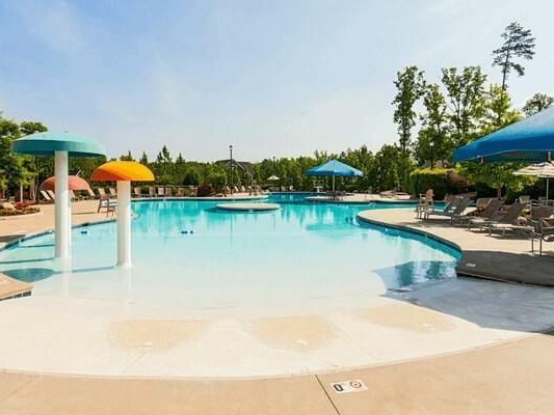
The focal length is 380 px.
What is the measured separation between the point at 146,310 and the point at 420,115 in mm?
29251

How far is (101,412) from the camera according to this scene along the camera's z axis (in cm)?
225

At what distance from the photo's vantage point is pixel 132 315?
15.2ft

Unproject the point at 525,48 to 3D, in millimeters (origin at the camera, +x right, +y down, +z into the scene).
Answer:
(22173, -14264, 34577)

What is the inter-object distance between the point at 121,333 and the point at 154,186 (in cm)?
2846

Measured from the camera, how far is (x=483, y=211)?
12.7m

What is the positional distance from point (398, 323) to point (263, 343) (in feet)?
5.09

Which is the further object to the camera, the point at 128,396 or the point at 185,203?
the point at 185,203

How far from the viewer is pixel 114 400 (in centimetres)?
238

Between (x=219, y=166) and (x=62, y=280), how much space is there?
28.5m

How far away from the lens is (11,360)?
3010mm

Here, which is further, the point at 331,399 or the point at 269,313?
the point at 269,313

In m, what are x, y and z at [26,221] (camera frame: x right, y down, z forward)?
(-9.06, 0.51, 13.35)

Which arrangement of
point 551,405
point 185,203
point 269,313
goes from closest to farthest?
point 551,405, point 269,313, point 185,203

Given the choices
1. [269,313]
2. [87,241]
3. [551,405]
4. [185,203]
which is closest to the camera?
[551,405]

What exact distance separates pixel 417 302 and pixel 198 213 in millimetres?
16488

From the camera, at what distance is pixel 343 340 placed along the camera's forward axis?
11.8 ft

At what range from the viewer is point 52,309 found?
4685mm

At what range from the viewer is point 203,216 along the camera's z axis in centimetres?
1868

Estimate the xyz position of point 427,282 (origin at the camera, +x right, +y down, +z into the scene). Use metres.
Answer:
(2.43, 1.22, 6.19)

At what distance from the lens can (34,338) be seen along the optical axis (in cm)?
352

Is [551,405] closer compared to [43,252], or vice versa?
[551,405]

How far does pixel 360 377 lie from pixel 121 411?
1.63 m
